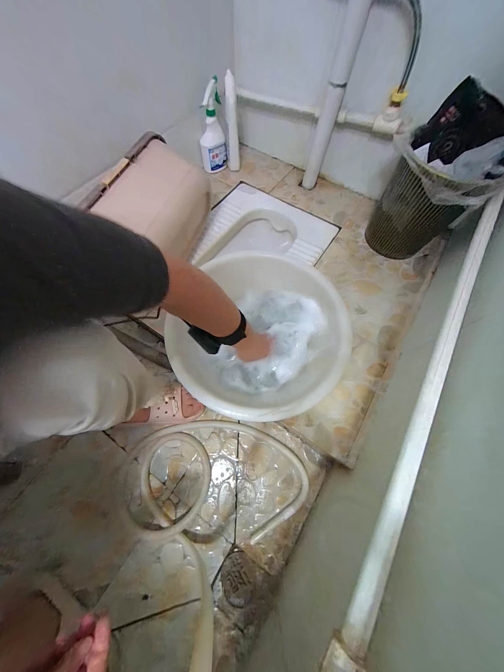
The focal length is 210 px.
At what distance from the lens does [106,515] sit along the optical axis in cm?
50.9

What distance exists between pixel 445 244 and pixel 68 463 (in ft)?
4.19

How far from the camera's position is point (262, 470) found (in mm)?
547

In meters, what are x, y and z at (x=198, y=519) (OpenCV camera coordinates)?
(-0.129, 0.441, 0.509)

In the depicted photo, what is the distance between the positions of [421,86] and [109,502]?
138.1 cm

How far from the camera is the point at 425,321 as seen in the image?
0.57m

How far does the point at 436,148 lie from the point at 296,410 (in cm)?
73.2

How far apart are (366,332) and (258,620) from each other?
68.4 cm

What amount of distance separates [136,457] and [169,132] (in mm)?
952

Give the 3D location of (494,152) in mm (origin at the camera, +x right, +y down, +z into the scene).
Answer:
(526, -399, 460)

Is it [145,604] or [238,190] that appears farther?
[238,190]

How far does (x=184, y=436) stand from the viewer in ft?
1.85

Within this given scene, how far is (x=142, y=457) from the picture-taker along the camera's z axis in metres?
0.55

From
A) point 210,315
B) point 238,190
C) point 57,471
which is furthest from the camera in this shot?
point 238,190

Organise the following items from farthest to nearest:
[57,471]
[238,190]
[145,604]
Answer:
[238,190] → [57,471] → [145,604]

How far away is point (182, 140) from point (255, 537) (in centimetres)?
112.9

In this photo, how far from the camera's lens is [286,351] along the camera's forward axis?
505 mm

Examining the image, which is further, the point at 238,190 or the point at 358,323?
the point at 238,190

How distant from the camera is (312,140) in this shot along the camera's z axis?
0.74 m

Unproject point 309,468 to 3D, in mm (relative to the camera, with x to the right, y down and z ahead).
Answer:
(151, 345, 554)

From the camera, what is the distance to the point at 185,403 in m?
0.56

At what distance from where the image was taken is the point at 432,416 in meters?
0.30
